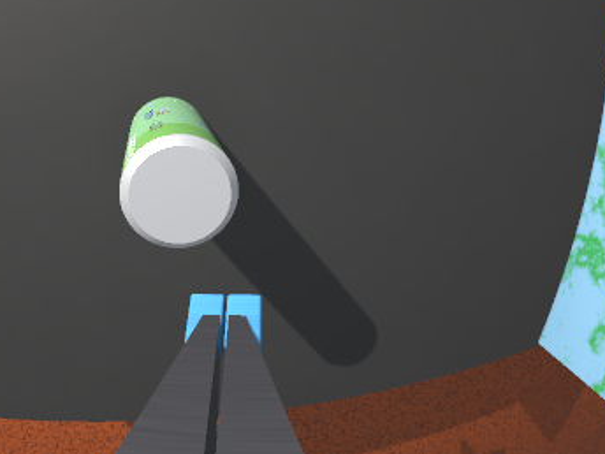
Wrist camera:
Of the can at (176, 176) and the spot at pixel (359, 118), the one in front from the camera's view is the can at (176, 176).
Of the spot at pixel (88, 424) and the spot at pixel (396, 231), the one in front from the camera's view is the spot at pixel (396, 231).
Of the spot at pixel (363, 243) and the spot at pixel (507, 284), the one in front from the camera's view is the spot at pixel (363, 243).
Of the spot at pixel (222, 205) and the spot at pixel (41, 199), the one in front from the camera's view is the spot at pixel (222, 205).
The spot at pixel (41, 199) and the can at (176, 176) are 174 millimeters apart.
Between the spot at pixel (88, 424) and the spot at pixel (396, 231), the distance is 1226 millimeters.
